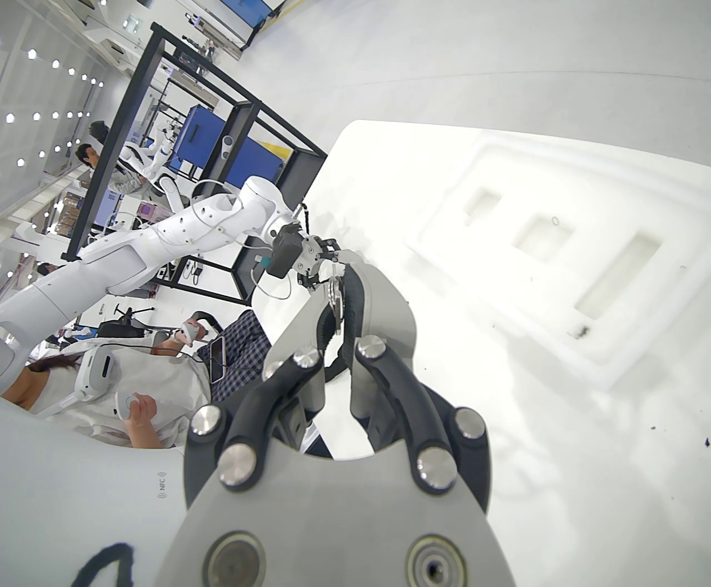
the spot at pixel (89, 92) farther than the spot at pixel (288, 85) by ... 132.0 cm
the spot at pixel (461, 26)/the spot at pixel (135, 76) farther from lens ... The spot at pixel (461, 26)
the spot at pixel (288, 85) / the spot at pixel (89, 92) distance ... 414.8 cm
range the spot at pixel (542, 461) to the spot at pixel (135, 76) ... 122.4 cm
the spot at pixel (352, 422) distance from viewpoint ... 44.7 cm
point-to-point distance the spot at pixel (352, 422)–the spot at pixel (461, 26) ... 194.2 cm
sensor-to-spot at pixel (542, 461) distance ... 26.8 cm
